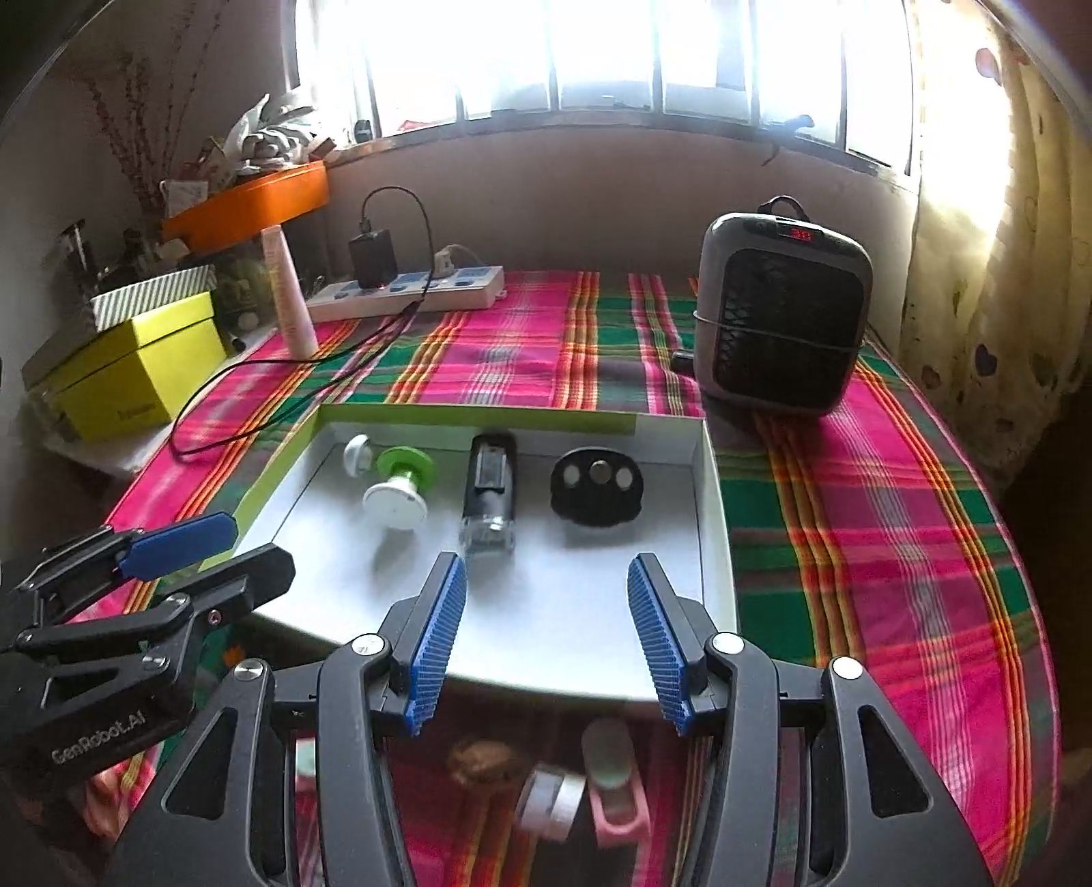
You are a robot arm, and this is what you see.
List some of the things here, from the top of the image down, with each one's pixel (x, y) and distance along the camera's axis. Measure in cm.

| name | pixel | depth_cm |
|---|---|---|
| orange box | [232, 216] | 37.3 |
| black power adapter | [373, 260] | 42.5 |
| white power strip | [478, 287] | 41.0 |
| black portable heater | [783, 297] | 20.9 |
| black oval object | [597, 487] | 20.7 |
| green white plastic object | [397, 502] | 19.8 |
| black cylindrical device | [487, 526] | 19.0 |
| white shallow box | [551, 616] | 17.5 |
| pink plastic object | [618, 802] | 10.2 |
| white tape roll | [547, 806] | 9.9 |

